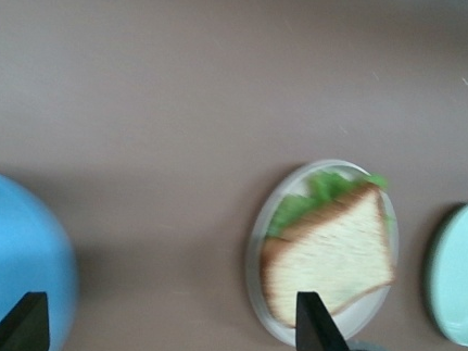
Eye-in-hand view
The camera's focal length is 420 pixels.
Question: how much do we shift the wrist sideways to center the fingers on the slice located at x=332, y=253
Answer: 5.9 in right

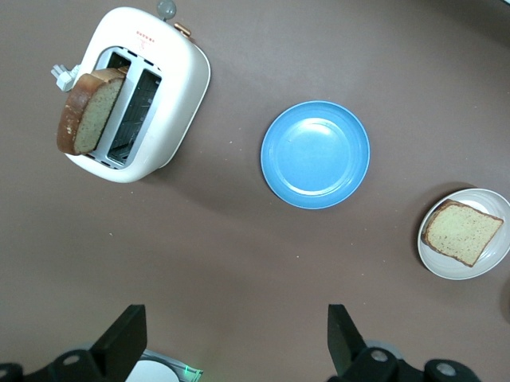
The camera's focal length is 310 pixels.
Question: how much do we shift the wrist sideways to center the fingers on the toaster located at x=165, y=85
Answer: 4.2 in left

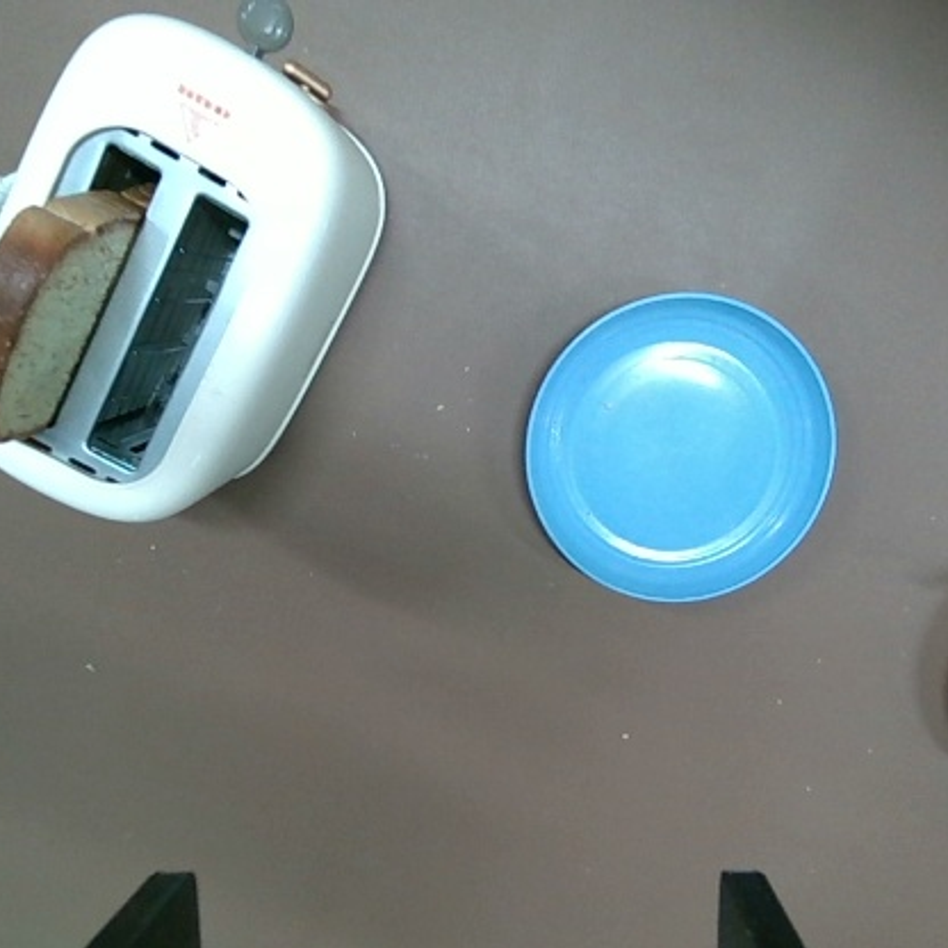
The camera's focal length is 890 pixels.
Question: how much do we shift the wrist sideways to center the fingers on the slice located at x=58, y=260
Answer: 6.4 in left

